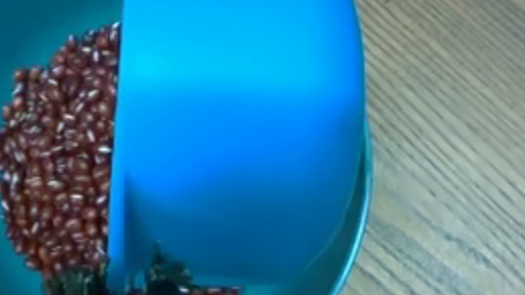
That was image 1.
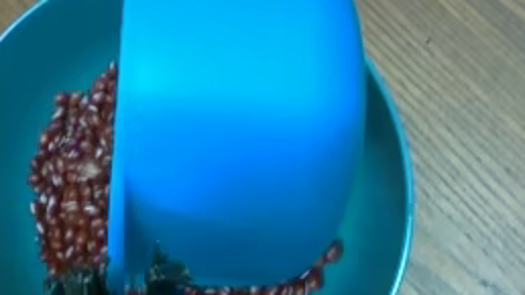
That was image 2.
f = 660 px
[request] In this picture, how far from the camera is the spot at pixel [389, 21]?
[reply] That's 34.0 centimeters.
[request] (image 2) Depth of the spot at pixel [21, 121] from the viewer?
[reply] 26.8 centimeters from the camera.
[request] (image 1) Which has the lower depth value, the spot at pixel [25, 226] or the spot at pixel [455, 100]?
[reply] The spot at pixel [25, 226], it seems.
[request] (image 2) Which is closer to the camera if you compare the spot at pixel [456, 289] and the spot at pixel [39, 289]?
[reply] the spot at pixel [39, 289]
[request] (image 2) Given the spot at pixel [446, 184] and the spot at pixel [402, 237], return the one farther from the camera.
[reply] I think the spot at pixel [446, 184].
